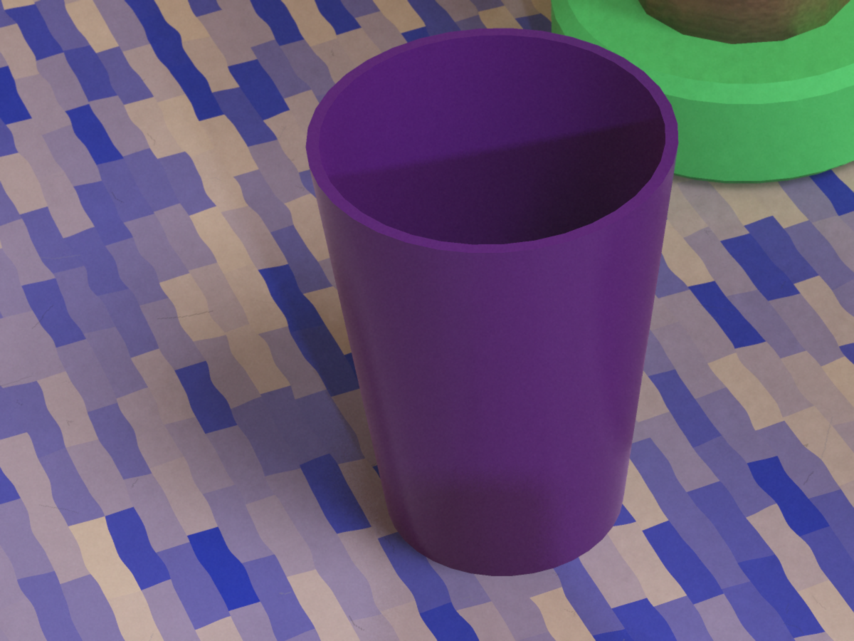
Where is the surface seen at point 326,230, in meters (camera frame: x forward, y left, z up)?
(0.753, 0.023, 0.021)

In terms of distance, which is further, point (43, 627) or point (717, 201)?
point (717, 201)

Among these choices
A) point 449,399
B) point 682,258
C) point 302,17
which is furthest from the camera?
point 302,17

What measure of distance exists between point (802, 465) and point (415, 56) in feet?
0.49

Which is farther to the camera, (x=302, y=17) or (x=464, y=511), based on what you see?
(x=302, y=17)

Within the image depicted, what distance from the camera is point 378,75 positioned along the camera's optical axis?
777 mm

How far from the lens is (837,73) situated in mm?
899

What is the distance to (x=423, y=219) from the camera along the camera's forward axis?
2.643 feet

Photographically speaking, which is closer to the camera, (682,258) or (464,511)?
(464,511)

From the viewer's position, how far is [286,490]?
0.83 metres

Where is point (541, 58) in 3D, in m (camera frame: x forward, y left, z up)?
(0.784, -0.028, 0.064)

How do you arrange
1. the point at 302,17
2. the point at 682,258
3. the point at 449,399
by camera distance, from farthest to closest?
the point at 302,17 → the point at 682,258 → the point at 449,399

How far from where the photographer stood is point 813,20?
913 millimetres

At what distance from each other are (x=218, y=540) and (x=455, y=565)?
0.201 ft

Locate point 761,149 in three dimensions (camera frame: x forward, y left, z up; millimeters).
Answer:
(906, -94, 48)

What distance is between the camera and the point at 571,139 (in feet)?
2.60

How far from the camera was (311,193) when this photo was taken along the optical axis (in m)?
0.92

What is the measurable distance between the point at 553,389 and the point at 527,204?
0.07 m

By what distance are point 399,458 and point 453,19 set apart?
0.779 feet

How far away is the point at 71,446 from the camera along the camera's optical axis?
845mm

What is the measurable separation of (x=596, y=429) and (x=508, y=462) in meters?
0.02

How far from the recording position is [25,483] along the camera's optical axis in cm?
83.5
